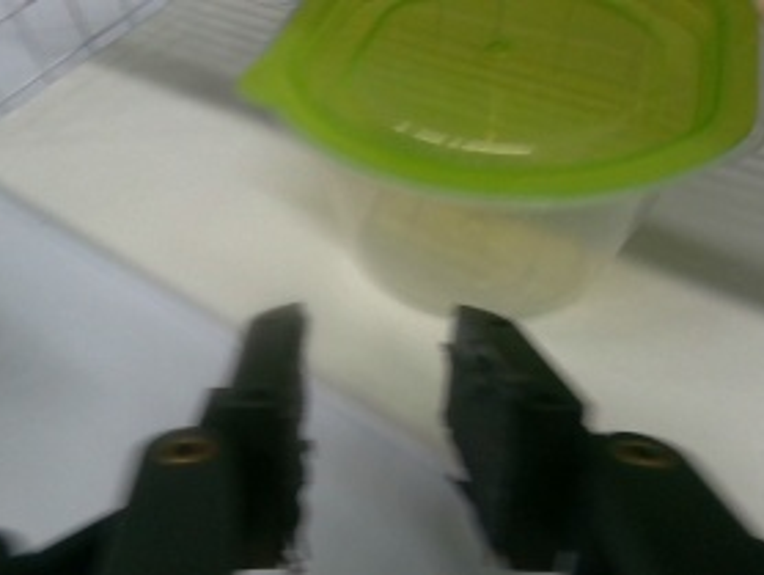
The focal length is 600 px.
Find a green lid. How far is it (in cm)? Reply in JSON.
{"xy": [388, 61], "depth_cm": 13.5}
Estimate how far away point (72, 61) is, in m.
0.27
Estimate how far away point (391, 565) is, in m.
0.14
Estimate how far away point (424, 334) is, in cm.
16.5
